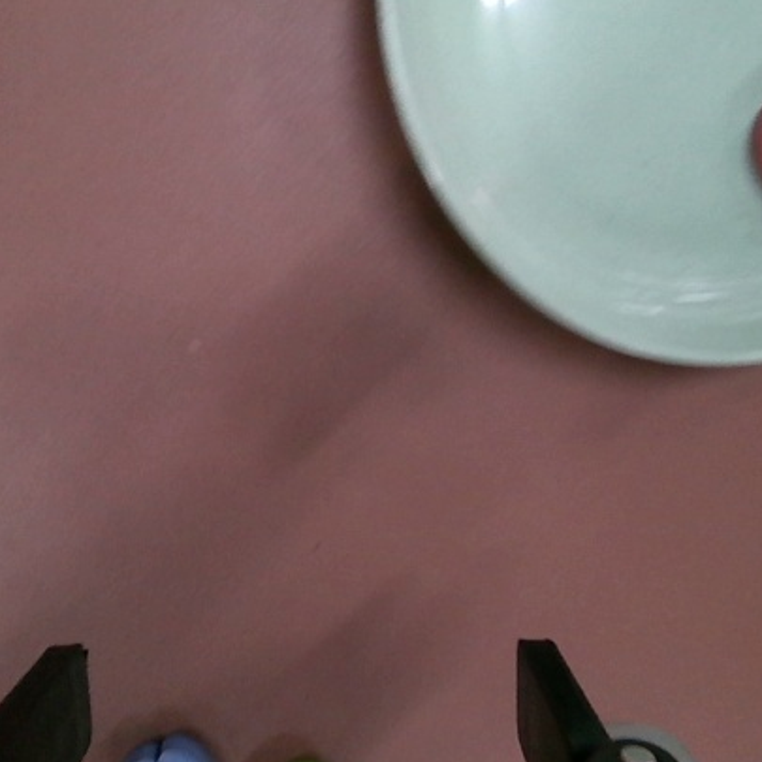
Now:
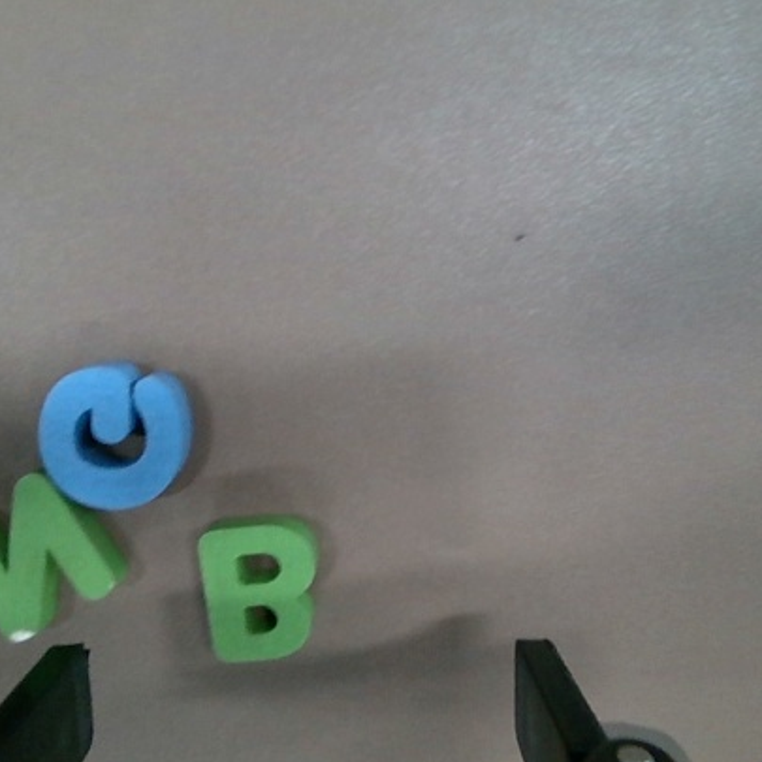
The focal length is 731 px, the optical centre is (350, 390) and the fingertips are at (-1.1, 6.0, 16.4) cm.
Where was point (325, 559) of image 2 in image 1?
out of view
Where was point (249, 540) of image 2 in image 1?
out of view
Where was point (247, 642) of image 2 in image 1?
out of view
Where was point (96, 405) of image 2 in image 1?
out of view
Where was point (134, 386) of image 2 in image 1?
[158, 760]
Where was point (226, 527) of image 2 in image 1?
out of view
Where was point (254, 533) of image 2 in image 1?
out of view
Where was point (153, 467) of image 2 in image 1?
out of view
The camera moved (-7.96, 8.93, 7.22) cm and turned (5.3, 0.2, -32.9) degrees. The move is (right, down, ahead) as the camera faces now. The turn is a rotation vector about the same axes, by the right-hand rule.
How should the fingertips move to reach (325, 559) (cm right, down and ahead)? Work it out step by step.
Match in image 1: out of view, so can't triangulate
Depth ≈ 16.8 cm
Right of the camera = (x - centre x) · depth / focal length = (325 - 350) · 16.8 / 731 = -0.6 cm
Down from the camera = (y - centre y) · depth / focal length = (559 - 390) · 16.8 / 731 = 3.9 cm
From the fingertips = (right, down, depth) - fingertips = (-0.6, 3.9, 16.8) - (-1.1, 6.0, 16.4) = (0.5, -2.1, 0.4) cm
Between the fingers? no
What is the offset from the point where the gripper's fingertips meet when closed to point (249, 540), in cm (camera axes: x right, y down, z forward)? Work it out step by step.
Match in image 1: out of view, so can't triangulate
Depth ≈ 15.9 cm
Right of the camera = (x - centre x) · depth / focal length = (249 - 350) · 15.9 / 731 = -2.2 cm
Down from the camera = (y - centre y) · depth / focal length = (540 - 390) · 15.9 / 731 = 3.3 cm
From the fingertips = (right, down, depth) - fingertips = (-2.2, 3.3, 15.9) - (-1.1, 6.0, 16.4) = (-1.1, -2.7, -0.5) cm
Between the fingers? no
